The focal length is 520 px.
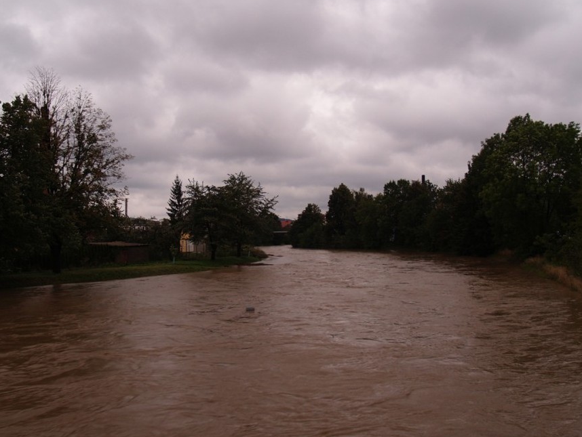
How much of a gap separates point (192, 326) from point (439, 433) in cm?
930

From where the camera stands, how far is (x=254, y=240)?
51.2 m

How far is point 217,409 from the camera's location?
7.62 meters

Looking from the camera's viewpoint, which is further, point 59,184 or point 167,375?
point 59,184

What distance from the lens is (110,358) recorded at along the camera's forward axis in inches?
430

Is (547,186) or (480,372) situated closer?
(480,372)

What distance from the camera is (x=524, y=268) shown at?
35.8m

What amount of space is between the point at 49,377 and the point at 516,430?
26.0ft

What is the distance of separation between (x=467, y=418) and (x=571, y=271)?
66.2 feet

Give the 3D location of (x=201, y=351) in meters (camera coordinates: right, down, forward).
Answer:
(-2.00, 2.98, 11.47)

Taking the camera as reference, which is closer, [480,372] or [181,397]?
[181,397]

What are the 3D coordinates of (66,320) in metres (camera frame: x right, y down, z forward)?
(-6.92, 3.14, 15.69)

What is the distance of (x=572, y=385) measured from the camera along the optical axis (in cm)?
889

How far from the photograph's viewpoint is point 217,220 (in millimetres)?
42913

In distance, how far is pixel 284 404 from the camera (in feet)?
25.8

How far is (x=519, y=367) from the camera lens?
10.0 metres

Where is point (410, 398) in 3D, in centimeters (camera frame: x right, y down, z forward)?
(189, 284, 820)

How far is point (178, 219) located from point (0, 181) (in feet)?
102

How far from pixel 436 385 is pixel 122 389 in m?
5.36

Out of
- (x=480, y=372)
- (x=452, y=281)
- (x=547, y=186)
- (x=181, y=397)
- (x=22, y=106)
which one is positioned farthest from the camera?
(x=547, y=186)

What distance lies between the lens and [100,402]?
26.1ft

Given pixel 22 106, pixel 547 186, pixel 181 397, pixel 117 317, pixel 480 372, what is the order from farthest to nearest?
pixel 547 186
pixel 22 106
pixel 117 317
pixel 480 372
pixel 181 397

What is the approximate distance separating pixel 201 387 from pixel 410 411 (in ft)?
11.4
